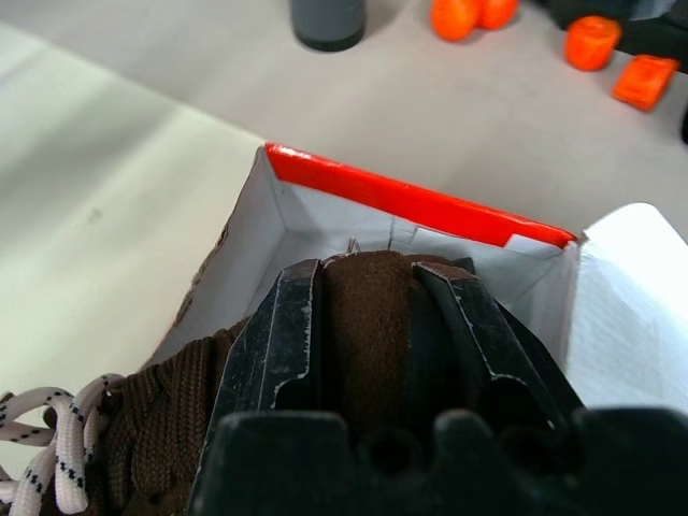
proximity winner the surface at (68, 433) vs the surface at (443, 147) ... The surface at (68, 433).
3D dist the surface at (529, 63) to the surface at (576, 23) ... 0.043 m.
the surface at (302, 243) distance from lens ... 0.250 m.
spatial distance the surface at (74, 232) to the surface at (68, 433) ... 0.232 m.
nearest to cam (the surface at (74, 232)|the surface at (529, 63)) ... The surface at (74, 232).
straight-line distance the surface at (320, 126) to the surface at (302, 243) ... 0.113 m.
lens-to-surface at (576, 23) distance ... 0.332 m.
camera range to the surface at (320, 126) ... 0.319 m.
